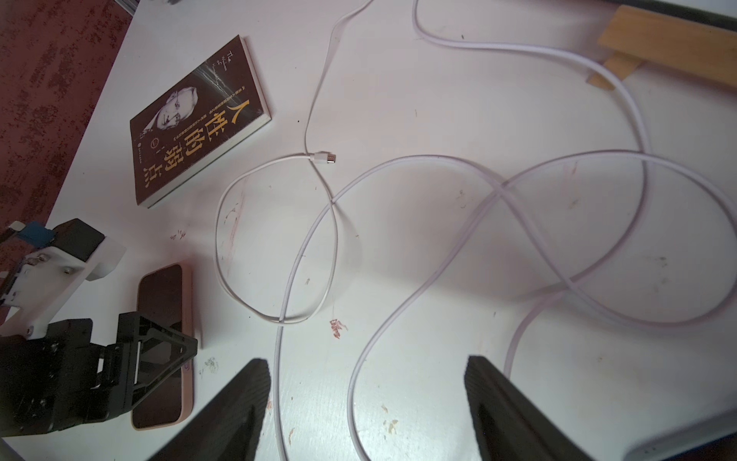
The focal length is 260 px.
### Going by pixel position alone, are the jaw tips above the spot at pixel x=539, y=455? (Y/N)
Y

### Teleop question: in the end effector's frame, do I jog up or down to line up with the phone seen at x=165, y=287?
Down

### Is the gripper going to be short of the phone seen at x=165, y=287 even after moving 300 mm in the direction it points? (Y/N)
N

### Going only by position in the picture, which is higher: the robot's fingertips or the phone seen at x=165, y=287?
The phone seen at x=165, y=287

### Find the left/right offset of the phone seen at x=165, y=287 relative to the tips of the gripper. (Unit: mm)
Left 227 mm

